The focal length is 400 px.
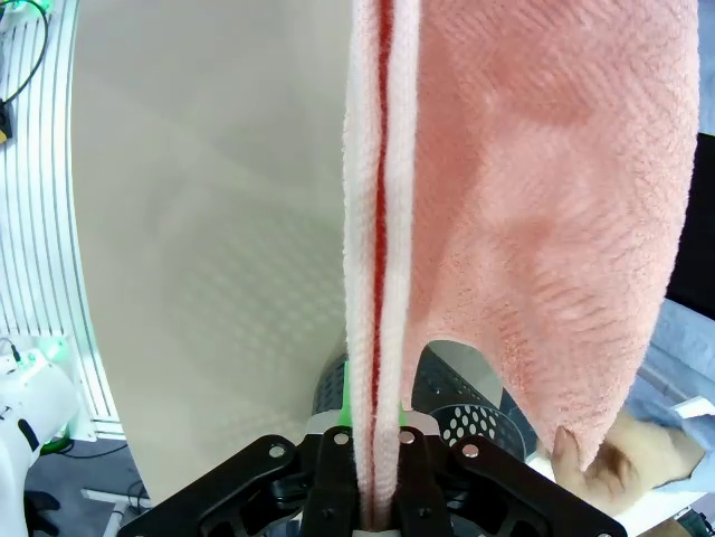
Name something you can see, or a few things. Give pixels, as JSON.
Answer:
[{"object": "doubled towel", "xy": [535, 200]}]

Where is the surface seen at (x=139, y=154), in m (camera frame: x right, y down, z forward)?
(-0.265, -0.146, 0.418)

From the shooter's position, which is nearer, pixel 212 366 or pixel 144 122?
pixel 144 122

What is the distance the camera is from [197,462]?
1.791ft

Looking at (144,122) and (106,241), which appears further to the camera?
(106,241)

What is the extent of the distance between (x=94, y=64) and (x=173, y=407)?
47.7 centimetres

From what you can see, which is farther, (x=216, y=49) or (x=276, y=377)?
(x=276, y=377)

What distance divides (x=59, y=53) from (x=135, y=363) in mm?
537

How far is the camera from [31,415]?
0.481 metres

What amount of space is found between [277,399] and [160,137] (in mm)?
375

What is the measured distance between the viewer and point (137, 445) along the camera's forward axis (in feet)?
1.723

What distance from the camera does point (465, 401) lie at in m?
0.346

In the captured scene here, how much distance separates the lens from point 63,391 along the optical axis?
589 millimetres

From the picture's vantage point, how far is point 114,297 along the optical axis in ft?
1.506

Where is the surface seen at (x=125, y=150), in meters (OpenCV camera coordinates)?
(-0.283, -0.152, 0.413)

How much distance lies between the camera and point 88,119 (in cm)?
39.3

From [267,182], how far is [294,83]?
0.121m

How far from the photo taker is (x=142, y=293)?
1.522ft
